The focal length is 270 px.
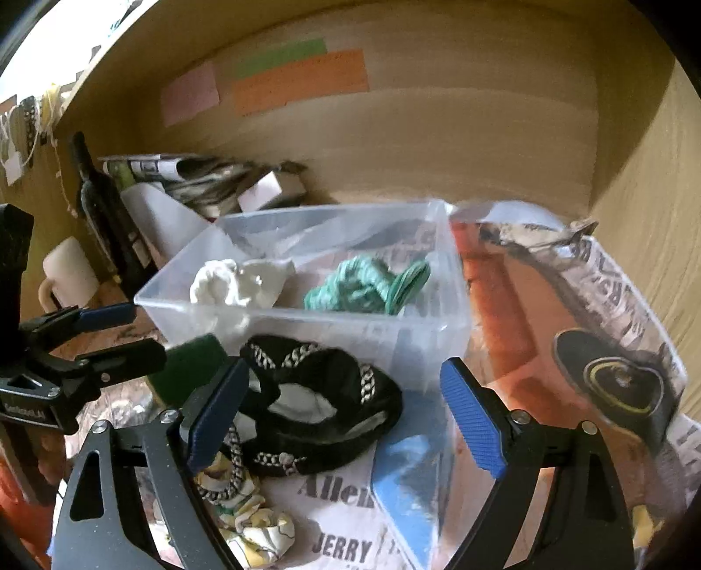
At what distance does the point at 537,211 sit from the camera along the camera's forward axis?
0.866 feet

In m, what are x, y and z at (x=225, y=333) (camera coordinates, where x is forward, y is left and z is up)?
(0.159, 0.077, -0.027)

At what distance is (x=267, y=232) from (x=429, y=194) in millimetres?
201

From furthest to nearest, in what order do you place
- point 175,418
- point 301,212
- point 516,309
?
point 301,212 > point 516,309 > point 175,418

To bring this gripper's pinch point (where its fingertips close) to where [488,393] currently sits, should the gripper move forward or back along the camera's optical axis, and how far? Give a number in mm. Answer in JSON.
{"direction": "back", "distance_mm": 49}

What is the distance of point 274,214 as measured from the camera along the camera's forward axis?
0.26 meters

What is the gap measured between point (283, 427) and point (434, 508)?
91 mm

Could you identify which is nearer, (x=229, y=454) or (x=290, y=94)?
(x=229, y=454)

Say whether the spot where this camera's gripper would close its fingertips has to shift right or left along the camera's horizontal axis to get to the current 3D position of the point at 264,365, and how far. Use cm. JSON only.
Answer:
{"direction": "left", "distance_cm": 4.0}

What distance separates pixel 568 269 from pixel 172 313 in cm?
38.3

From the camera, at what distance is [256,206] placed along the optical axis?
0.31 metres

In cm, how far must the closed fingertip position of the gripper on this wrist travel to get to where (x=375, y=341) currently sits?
1.8

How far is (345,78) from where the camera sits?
24.3cm

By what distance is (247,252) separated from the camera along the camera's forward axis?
0.31m

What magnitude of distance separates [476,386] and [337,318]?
69 mm

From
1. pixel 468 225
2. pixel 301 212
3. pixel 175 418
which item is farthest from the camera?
pixel 468 225

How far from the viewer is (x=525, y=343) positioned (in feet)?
0.56

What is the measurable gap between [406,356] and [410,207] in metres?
0.14

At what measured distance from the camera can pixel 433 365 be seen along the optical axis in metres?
0.13

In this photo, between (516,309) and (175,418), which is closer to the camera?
(175,418)

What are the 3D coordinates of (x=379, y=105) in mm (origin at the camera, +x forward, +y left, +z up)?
(256, -39, 215)

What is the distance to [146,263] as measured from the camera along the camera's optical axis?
0.944 ft

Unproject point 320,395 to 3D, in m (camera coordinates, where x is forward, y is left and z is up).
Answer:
(0.113, 0.011, -0.046)

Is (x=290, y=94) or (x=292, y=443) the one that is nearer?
(x=292, y=443)

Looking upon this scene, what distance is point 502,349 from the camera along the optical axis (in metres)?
0.17

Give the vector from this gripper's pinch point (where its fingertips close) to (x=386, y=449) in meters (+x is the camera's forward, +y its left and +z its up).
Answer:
(0.002, -0.022, -0.052)

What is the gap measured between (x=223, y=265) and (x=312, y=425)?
0.14 metres
